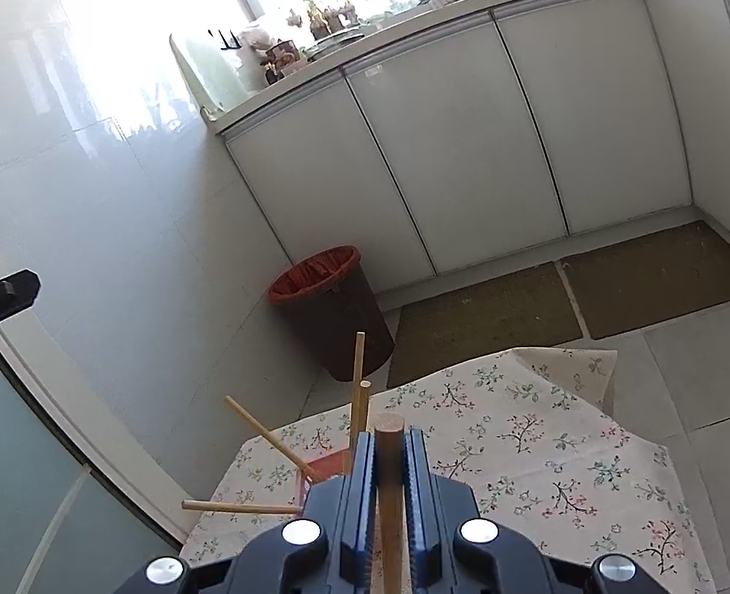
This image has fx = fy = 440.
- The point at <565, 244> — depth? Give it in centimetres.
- 116cm
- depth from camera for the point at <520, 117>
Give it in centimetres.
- 100cm
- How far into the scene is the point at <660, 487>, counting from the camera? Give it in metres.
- 0.32m
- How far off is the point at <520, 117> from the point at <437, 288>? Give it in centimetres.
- 56cm
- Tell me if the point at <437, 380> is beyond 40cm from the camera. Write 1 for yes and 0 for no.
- 1
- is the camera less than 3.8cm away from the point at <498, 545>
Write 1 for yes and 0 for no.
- 0
